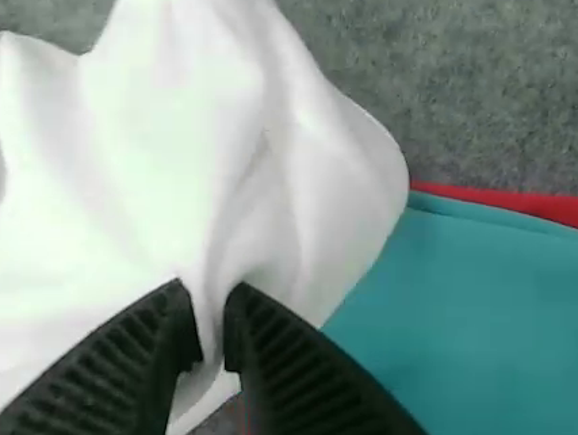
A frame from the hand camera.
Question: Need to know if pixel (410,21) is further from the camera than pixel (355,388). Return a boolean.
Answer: True

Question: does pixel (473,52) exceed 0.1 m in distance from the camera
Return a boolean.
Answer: True

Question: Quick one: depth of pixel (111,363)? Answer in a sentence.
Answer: It's 0.102 m away.

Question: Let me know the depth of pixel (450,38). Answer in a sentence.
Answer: It's about 0.229 m away.

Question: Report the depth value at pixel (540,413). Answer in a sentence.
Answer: Pixel (540,413) sits about 0.204 m away.

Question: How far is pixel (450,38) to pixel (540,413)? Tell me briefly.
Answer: Roughly 0.132 m.

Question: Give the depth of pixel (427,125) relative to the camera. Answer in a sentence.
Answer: The depth is 0.229 m.

